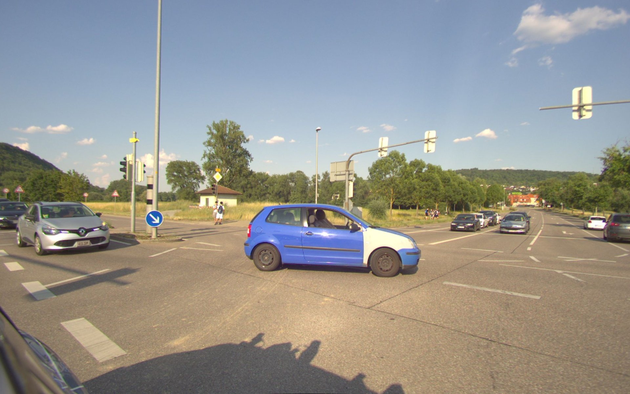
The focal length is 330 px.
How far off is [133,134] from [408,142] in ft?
51.5

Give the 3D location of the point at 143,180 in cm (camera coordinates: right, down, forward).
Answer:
(-731, -65, 1433)

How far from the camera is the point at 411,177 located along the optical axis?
133 ft

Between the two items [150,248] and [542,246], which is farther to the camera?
[542,246]

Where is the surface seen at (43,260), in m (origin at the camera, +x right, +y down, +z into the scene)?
(-6.80, 1.60, 8.34)

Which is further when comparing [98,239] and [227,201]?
[227,201]

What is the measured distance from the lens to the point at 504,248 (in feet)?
43.8

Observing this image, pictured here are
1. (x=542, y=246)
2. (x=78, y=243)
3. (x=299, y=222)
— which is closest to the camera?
(x=299, y=222)

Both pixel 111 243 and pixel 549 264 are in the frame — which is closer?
pixel 549 264

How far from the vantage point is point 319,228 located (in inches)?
264

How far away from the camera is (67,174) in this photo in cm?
7829

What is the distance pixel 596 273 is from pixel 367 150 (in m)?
17.0

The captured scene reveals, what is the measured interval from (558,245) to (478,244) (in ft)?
11.5

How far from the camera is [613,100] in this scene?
1319 cm

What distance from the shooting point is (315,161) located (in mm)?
26926

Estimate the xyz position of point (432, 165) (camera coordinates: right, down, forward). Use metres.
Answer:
(18.76, -4.52, 50.12)

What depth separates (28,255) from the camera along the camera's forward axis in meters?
9.14

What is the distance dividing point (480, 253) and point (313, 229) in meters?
7.21

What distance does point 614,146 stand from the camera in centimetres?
3029

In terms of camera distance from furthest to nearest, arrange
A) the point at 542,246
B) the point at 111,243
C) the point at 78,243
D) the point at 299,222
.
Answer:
the point at 542,246
the point at 111,243
the point at 78,243
the point at 299,222

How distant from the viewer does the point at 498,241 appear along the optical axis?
16.3 meters

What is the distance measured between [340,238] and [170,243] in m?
7.70

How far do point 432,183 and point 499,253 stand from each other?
129 feet
